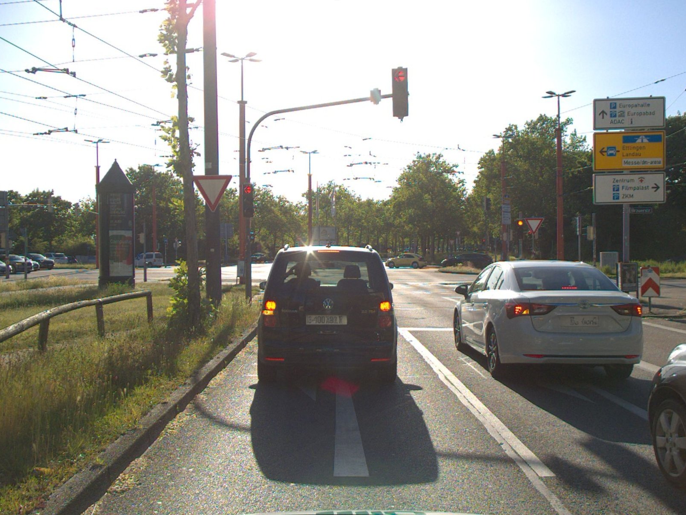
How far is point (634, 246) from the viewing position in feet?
231

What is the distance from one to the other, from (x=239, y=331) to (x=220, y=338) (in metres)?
1.27

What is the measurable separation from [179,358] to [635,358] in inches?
217

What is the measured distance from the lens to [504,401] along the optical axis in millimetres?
7407

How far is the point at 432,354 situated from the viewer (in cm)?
1098

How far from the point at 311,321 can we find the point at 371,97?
1054 centimetres

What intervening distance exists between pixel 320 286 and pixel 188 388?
2953 mm

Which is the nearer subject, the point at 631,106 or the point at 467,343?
the point at 467,343

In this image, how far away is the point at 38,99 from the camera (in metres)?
22.0

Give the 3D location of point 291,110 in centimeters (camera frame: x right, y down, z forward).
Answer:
(-134, -361, 1782)

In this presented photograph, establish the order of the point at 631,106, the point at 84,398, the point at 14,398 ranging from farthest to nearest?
the point at 631,106
the point at 84,398
the point at 14,398

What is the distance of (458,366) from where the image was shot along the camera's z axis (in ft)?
31.8

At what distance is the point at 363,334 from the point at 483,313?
2.58 metres

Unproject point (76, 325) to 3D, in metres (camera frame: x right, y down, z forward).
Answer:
(-5.44, 1.33, 14.08)

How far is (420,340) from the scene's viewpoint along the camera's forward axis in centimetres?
1268

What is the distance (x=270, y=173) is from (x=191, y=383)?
2624 centimetres

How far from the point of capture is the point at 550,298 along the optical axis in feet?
26.9

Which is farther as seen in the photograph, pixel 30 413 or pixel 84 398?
pixel 84 398

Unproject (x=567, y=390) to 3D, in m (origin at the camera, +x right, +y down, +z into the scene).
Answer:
(2.58, 1.45, 7.98)

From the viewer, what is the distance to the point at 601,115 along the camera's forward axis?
22507mm

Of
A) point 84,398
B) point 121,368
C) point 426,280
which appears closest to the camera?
point 84,398

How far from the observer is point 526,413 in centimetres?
697
